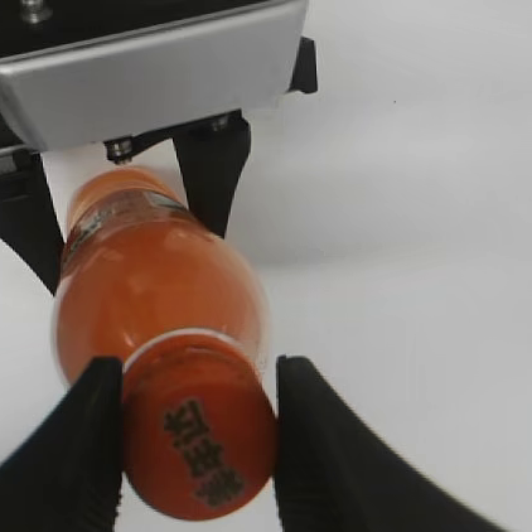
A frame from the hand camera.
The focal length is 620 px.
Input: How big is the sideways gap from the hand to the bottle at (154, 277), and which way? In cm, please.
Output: 1.0 cm to the left.
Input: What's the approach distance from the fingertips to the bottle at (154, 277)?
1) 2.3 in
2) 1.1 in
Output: 2
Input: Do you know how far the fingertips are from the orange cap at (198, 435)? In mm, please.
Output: 16 mm.
